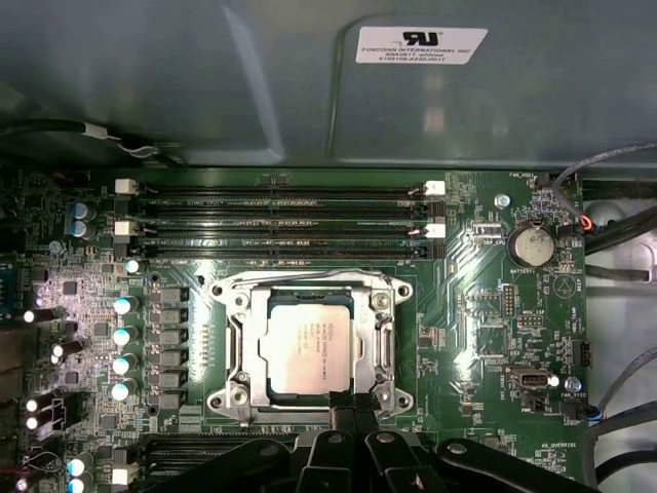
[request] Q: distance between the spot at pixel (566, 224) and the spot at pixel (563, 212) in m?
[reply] 0.007 m
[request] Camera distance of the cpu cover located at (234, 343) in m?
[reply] 0.200 m
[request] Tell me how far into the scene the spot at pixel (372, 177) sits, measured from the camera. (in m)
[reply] 0.207 m
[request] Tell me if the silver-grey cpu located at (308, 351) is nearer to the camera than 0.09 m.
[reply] No
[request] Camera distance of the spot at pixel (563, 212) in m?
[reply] 0.212 m
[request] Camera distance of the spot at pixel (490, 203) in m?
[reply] 0.211 m
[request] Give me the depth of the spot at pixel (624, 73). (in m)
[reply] 0.114 m
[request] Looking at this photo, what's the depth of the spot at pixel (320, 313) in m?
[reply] 0.197 m
